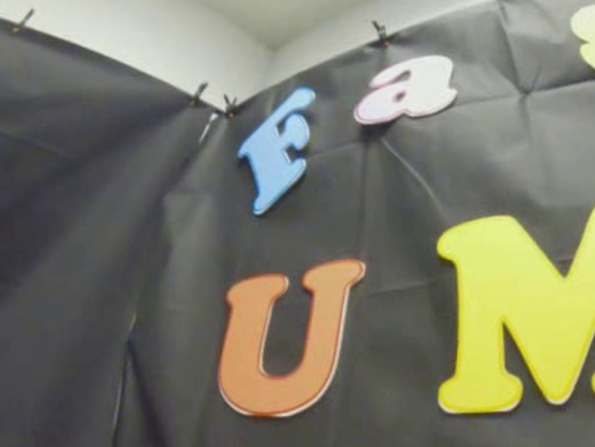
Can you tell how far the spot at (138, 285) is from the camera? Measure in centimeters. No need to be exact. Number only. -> 125
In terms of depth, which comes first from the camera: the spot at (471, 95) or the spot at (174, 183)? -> spot at (471, 95)
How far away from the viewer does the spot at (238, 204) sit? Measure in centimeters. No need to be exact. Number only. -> 124
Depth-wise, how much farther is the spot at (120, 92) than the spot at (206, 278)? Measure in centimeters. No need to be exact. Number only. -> 32
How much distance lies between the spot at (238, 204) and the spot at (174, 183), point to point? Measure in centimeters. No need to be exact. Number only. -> 35
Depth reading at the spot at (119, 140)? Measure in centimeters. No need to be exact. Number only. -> 141
